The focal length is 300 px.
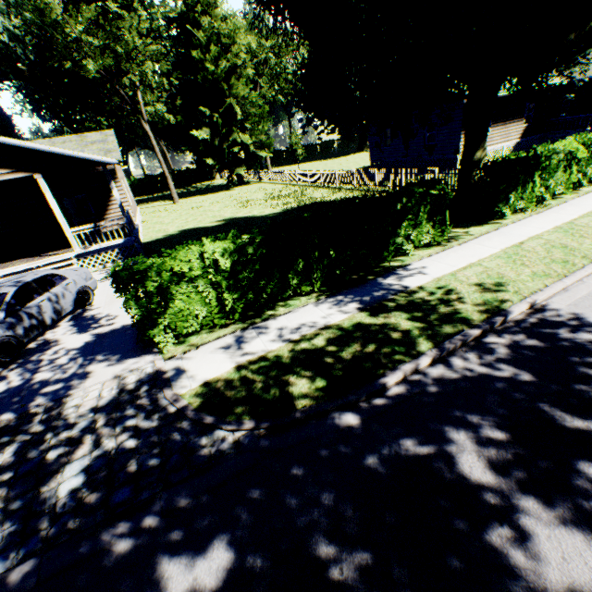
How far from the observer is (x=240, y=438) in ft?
14.8

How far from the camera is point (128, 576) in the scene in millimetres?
3211

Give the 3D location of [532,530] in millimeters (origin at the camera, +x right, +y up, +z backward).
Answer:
(2400, -2381, -3006)

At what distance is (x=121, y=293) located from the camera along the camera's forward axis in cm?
619

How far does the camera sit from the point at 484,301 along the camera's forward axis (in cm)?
652

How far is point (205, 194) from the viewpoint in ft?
122

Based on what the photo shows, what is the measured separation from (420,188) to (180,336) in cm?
791

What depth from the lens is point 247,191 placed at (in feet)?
105

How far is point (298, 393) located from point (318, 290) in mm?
3979

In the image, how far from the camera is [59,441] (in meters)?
5.03

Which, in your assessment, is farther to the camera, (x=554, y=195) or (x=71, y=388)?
(x=554, y=195)

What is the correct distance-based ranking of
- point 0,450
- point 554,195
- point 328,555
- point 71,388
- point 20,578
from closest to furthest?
point 328,555
point 20,578
point 0,450
point 71,388
point 554,195

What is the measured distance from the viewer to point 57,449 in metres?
4.89

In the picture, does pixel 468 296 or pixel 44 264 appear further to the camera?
pixel 44 264

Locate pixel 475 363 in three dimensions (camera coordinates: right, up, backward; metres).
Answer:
(3.11, -1.17, -5.11)

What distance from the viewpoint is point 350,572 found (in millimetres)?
2941

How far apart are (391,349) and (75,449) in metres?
5.68

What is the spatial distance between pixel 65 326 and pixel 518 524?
11.5 meters

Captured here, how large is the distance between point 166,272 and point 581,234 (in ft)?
37.6

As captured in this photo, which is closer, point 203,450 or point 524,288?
point 203,450

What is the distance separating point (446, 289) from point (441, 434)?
13.5 ft

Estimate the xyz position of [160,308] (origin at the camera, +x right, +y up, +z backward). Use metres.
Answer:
(-3.07, -0.28, -6.70)

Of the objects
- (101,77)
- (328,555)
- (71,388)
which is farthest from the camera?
(101,77)
